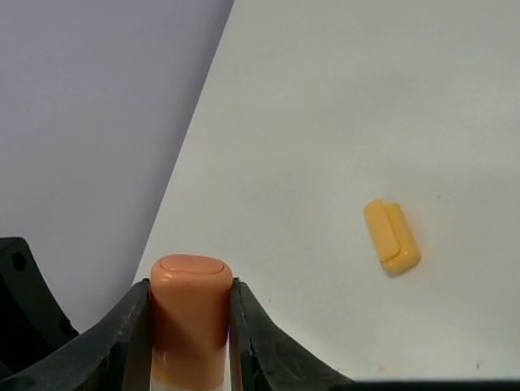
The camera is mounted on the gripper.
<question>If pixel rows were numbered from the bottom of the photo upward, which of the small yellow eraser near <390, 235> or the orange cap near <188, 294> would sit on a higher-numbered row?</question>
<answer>the small yellow eraser</answer>
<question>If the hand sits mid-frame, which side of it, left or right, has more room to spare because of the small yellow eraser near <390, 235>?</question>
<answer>left</answer>
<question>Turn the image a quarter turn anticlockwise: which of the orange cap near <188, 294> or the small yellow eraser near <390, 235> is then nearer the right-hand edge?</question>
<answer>the orange cap</answer>
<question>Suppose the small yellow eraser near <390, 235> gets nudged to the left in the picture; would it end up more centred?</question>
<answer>yes</answer>
